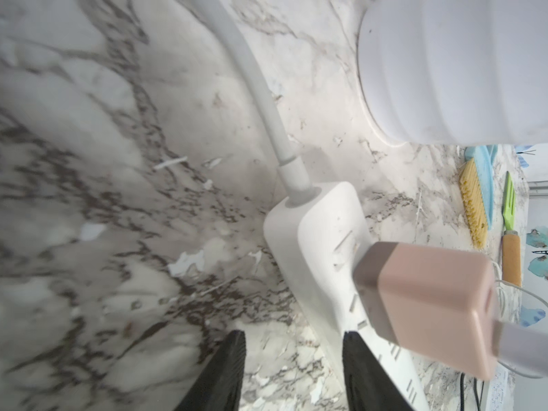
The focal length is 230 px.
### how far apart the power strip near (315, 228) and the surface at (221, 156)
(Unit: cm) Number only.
4.8

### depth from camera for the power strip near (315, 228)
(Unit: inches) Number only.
3.2

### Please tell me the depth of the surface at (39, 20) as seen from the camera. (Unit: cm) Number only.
7.0

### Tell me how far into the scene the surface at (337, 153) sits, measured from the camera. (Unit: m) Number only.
0.137

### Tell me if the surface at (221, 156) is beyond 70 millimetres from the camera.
yes

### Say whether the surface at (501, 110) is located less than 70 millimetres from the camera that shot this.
no

